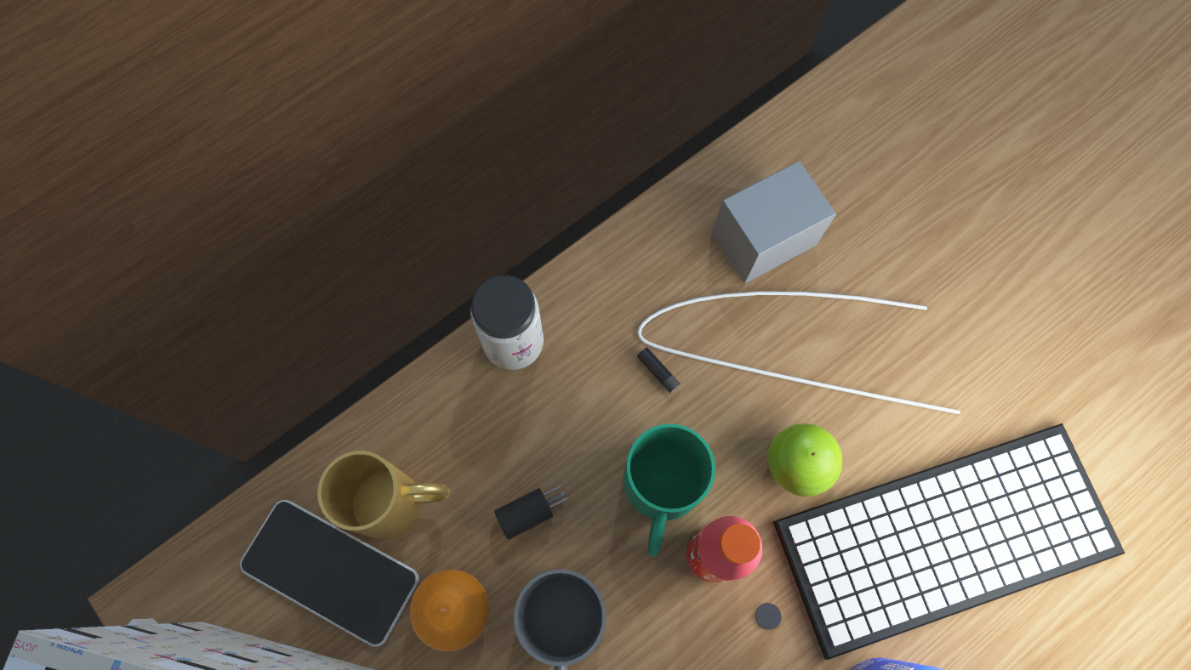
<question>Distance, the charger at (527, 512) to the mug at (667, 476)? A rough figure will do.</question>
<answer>140 millimeters.</answer>
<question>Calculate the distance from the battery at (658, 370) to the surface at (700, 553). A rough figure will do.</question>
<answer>204 millimeters.</answer>
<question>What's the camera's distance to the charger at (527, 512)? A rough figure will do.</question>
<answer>822 millimeters.</answer>
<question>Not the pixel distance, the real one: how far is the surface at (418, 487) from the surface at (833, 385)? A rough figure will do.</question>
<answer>415 millimeters.</answer>
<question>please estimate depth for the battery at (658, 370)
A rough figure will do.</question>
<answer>881 millimeters.</answer>
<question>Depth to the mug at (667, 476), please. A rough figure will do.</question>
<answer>861 millimeters.</answer>
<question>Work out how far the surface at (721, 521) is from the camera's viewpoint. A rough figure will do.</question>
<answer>735 millimeters.</answer>
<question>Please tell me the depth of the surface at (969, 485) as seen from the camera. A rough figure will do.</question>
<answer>852 millimeters.</answer>
